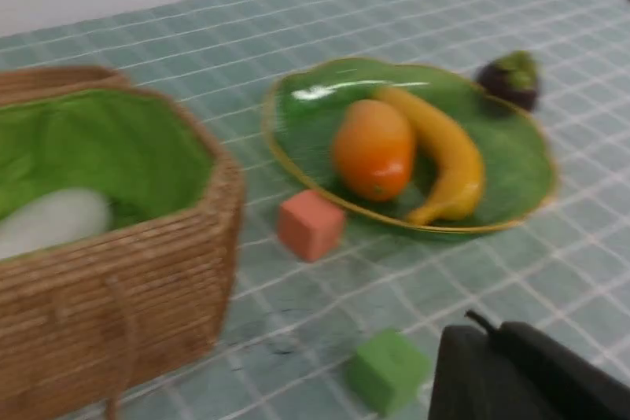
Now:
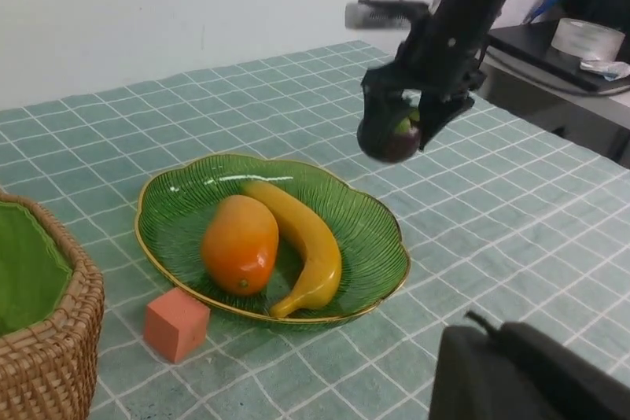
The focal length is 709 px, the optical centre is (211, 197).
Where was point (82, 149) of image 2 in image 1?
[205, 52]
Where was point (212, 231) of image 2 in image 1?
[343, 136]
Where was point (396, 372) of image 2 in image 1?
[543, 289]
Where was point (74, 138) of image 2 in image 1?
[196, 41]
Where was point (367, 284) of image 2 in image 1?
[510, 197]
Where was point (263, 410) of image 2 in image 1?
[401, 314]
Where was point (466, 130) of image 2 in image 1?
[613, 36]
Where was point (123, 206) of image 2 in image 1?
[249, 109]
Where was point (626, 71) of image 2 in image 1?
out of view
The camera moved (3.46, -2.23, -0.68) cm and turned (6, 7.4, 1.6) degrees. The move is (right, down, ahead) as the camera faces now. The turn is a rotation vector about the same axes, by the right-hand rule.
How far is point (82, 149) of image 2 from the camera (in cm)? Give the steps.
In image 1: (205, 52)
Lens distortion: small
Without the rotation = (205, 52) rotated by (-6, -7.4, -1.6) degrees = (111, 129)
Shift in x = 111 - 82 = 29 px
Pixels from centre = 111 - 211 = -100 px
Depth = (focal length * move right - pixels from centre * move ahead) / shift = (709 * 3.46 - (-100) * (-0.68)) / 29 = (2453.14 - 68) / 29 = 2385.14 / 29 = 82.2 cm
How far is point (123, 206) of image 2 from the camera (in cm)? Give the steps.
In image 1: (249, 109)
Lens distortion: small
Without the rotation = (249, 109) rotated by (-6, -7.4, -1.6) degrees = (156, 184)
Shift in x = 156 - 123 = 33 px
Pixels from centre = 156 - 211 = -55 px
Depth = (focal length * move right - pixels from centre * move ahead) / shift = (709 * 3.46 - (-55) * (-0.68)) / 33 = (2453.14 - 37.4) / 33 = 2415.74 / 33 = 73.2 cm
